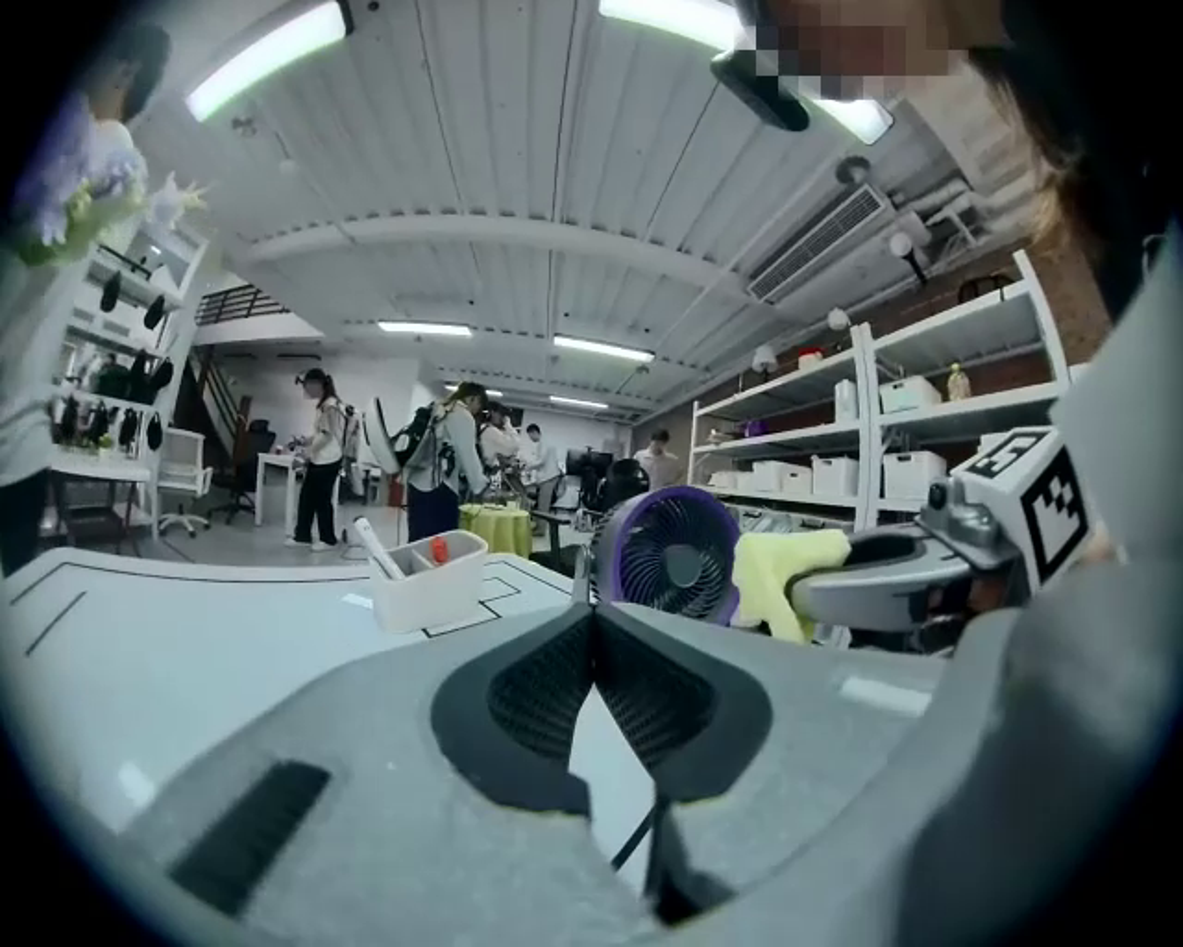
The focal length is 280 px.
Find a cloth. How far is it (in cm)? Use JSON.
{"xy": [503, 528], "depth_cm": 171.2}
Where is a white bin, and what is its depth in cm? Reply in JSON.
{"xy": [433, 596], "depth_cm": 26.1}
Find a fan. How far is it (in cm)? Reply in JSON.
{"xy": [668, 544], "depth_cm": 25.2}
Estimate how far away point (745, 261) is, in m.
1.911
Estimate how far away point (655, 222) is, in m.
1.722
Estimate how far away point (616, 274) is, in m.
2.403
